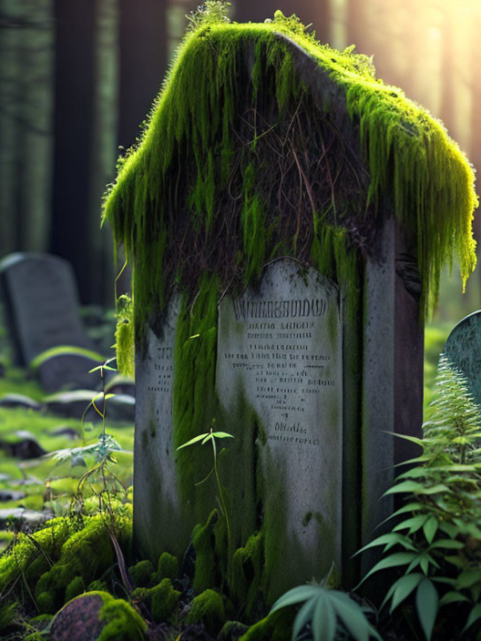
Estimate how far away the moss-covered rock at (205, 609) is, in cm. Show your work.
Edge pixels: (219, 593), (204, 629)
Physical size ≈ 20.3 cm
Size in pixels = √((219 - 204)² + (629 - 593)²) = 39 px
Focal length ≈ 700 px
Distance from the camera = focal length × physical size / size in pixels = 700 × 20.3 / 39 = 364.4 cm
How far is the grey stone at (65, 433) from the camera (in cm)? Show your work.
Edge pixels: (49, 431), (79, 436)
Physical size ≈ 36.6 cm
Size in pixels = √((79 - 49)² + (436 - 431)²) = 30 px
Distance from the camera = focal length × physical size / size in pixels = 700 × 36.6 / 30 = 854.0 cm
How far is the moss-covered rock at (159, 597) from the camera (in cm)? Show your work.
Edge pixels: (132, 596), (180, 596)
Physical size ≈ 26.2 cm
Size in pixels = 180 - 132 = 48 px
Distance from the camera = focal length × physical size / size in pixels = 700 × 26.2 / 48 = 382.1 cm
